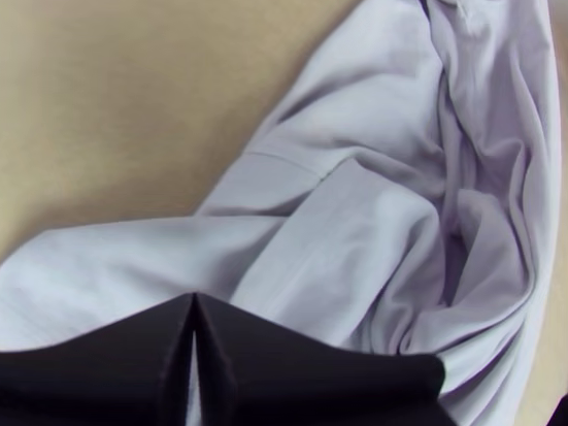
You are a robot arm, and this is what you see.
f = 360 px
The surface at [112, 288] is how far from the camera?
13 centimetres
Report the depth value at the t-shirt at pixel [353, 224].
14 centimetres
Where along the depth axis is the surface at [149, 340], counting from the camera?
6 centimetres
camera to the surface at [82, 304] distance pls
12 centimetres
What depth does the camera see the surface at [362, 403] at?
4 centimetres
